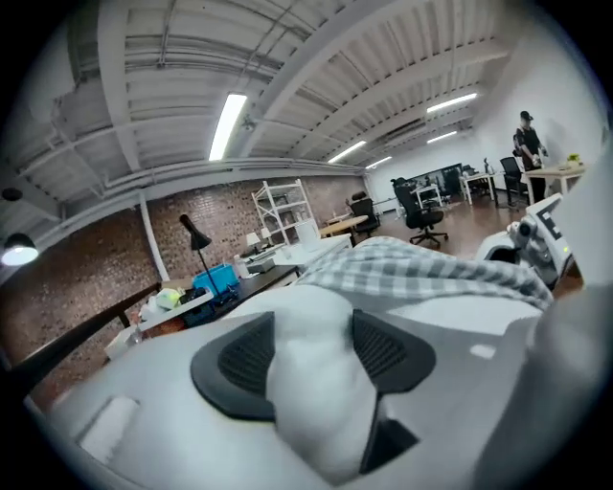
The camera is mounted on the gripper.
**Which is at less depth: point [216, 164] or point [318, 154]? Answer in a sentence.**
Checking point [216, 164] against point [318, 154], the one with less depth is point [216, 164].

**Tell me if point [321, 209] is farther away than point [207, 262].**
Yes.

**From where this photo was taken, how far away is point [400, 157]? Use meters. No need to be exact. Answer in a sentence.**
The camera depth at point [400, 157] is 4.4 m.

**Could you tell me how far apart point [216, 164] and point [295, 173] really are? Use meters. No need to be exact. Answer in a sentence.**
From point [216, 164] to point [295, 173] it is 2.2 m.

**Am I right that point [442, 230] is closer to the camera than point [295, 173], or not?**
Yes.

**What's the distance between point [207, 262] and point [318, 154]? Use meters. No need to be exact. Answer in a sentence.**
The real-world distance between point [207, 262] and point [318, 154] is approximately 4.2 m.

